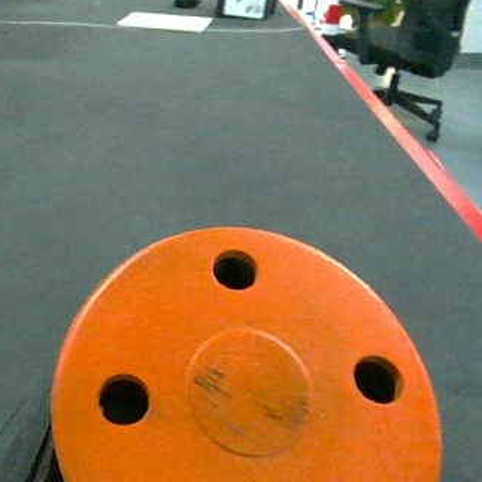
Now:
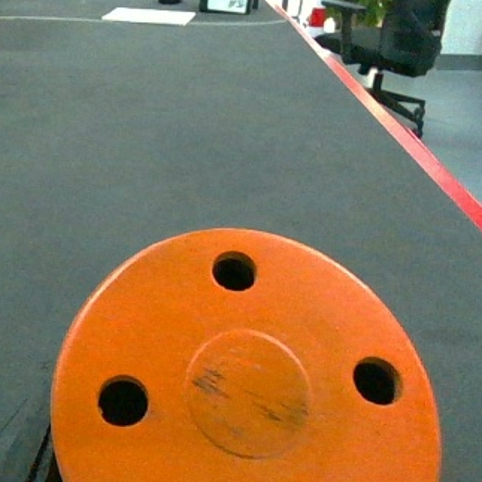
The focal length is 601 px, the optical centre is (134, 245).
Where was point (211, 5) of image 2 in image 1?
[227, 10]
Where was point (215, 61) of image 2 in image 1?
[232, 73]
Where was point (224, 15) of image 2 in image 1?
[241, 21]
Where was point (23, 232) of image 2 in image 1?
[39, 263]
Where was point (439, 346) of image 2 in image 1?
[462, 398]
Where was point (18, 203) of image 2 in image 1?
[34, 231]
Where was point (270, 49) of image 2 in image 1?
[288, 60]
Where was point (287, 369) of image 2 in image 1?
moved
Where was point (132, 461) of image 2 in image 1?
moved
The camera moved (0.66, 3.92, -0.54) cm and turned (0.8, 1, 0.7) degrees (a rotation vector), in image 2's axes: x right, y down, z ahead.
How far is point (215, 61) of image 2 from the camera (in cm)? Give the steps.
Match in image 1: (232, 73)
Lens distortion: small
Corrected for the turn = (232, 73) rotated by (-0.8, -1, -0.7) degrees = (219, 81)
Disparity in y = 81 - 61 = 20 px
Pixels from centre = 81 - 245 = -164 px
Depth = (focal length · move down - pixels from centre · move ahead) / disparity = (601 · 3.92 - (-164) · (-0.54)) / 20 = (2355.92 - 88.56) / 20 = 2267.36 / 20 = 113.4 cm
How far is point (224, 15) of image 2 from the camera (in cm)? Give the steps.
Match in image 1: (241, 21)
Lens distortion: small
Corrected for the turn = (241, 21) rotated by (-0.8, -1, -0.7) degrees = (227, 30)
Disparity in y = 30 - 15 = 15 px
Pixels from centre = 30 - 245 = -215 px
Depth = (focal length · move down - pixels from centre · move ahead) / disparity = (601 · 3.92 - (-215) · (-0.54)) / 15 = (2355.92 - 116.1) / 15 = 2239.82 / 15 = 149.3 cm
